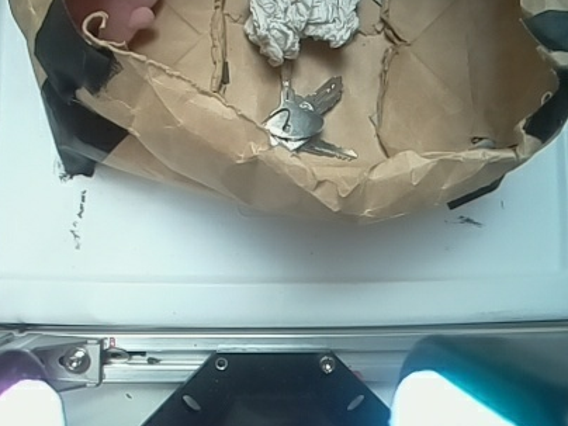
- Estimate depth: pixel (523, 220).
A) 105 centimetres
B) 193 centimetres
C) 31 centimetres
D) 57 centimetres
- C) 31 centimetres
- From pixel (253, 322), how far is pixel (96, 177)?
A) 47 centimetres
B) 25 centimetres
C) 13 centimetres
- C) 13 centimetres
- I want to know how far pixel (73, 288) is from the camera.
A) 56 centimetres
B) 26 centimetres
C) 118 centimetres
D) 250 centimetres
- B) 26 centimetres
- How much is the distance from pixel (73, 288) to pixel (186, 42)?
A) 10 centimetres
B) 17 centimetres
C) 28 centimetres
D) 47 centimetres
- B) 17 centimetres
